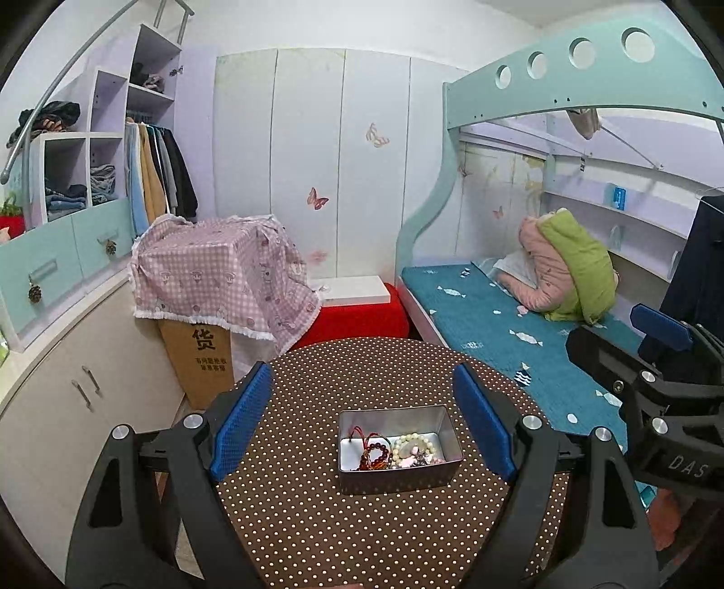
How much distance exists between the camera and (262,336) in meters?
0.933

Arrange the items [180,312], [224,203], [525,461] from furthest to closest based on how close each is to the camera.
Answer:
[224,203] > [180,312] > [525,461]

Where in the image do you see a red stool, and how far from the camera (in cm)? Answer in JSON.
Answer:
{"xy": [362, 317], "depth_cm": 149.8}

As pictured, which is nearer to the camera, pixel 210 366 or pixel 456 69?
pixel 210 366

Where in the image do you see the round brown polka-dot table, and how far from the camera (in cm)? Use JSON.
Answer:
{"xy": [316, 521], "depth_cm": 24.3}

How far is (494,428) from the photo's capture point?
7.2 centimetres

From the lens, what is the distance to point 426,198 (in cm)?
164.2

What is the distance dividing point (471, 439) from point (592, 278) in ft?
4.024

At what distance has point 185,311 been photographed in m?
0.941

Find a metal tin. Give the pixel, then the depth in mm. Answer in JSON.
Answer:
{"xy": [400, 478], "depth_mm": 265}

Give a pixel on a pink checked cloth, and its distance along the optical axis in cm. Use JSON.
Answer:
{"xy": [217, 276], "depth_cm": 90.8}

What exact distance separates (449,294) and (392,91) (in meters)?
1.246

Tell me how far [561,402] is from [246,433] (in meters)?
1.014

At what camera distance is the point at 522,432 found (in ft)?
0.217

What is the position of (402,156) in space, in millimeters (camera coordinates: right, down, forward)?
(236, -812, 1514)

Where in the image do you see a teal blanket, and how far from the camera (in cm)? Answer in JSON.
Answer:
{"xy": [497, 326], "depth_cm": 117.1}

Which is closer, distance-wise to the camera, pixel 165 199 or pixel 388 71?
pixel 165 199

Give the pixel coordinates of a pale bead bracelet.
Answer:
(414, 446)

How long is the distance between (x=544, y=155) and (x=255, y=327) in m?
2.160

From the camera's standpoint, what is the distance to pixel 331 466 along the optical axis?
322mm

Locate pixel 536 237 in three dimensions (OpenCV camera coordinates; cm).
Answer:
(94.8, -29.6, 127.7)

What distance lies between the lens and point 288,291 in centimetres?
140.8

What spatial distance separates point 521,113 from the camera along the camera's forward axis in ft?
2.583
